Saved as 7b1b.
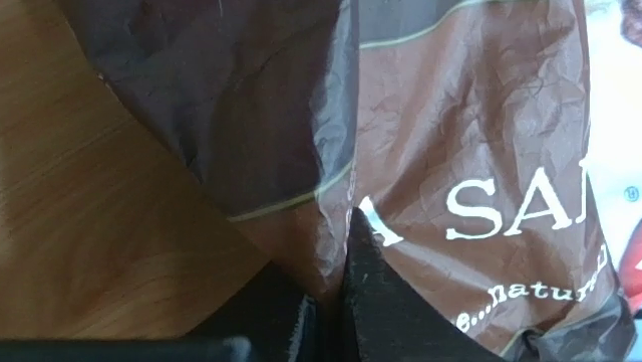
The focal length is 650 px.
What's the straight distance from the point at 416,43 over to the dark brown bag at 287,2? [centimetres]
3.3 cm.
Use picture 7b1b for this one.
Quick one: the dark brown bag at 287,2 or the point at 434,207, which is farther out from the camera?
The point at 434,207.
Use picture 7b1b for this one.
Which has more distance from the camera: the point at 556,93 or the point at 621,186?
The point at 621,186.
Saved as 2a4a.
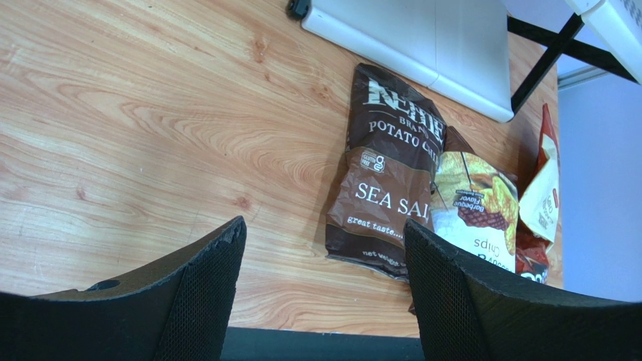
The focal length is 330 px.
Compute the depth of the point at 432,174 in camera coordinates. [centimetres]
41.7 cm.
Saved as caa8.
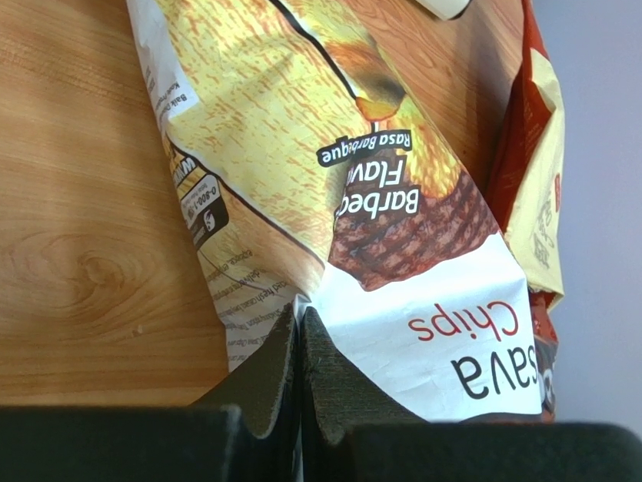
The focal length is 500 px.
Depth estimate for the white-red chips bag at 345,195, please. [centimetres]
15.5 cm.
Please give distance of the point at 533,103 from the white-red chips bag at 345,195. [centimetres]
30.3 cm.
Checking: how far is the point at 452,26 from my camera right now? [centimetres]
45.3 cm.
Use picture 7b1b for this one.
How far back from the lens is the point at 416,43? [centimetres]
11.6 cm.
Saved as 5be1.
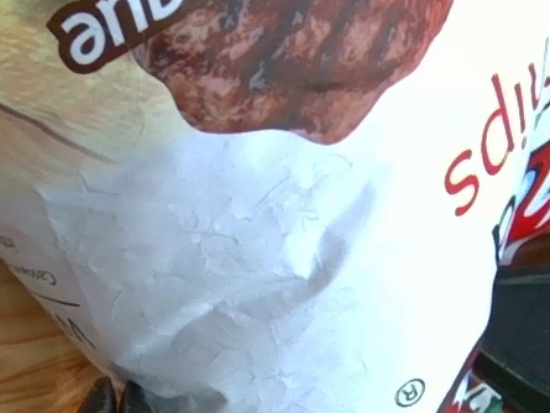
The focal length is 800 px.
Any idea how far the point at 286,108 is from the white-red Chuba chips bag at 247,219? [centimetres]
1.7 cm.
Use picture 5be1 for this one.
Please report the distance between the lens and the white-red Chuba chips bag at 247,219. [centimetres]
12.4 cm.
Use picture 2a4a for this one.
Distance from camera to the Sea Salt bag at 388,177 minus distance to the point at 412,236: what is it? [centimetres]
24.9 cm.
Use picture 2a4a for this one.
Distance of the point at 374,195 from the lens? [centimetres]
37.5 cm.
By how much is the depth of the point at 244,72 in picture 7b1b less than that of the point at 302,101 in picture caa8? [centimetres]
6.4 cm.
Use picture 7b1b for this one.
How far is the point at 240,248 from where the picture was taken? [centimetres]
15.6 cm.
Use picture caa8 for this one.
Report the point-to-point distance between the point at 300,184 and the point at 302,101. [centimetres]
2.8 cm.
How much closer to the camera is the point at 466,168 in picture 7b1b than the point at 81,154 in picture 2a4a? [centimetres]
11.9 cm.
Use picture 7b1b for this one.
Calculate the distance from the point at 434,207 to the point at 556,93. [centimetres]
3.6 cm.
